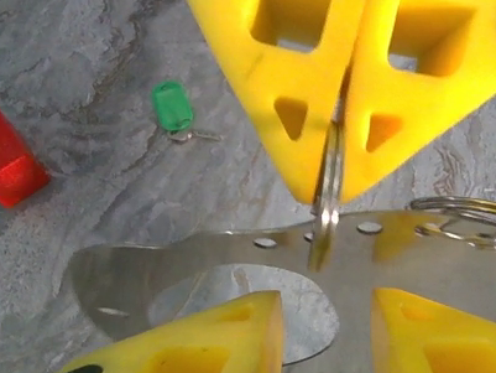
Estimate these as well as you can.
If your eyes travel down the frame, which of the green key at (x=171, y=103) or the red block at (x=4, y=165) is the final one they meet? the red block
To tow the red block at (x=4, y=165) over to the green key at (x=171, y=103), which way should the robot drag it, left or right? right
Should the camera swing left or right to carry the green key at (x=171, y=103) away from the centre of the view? right
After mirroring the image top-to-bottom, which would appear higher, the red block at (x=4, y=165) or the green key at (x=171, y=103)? the red block
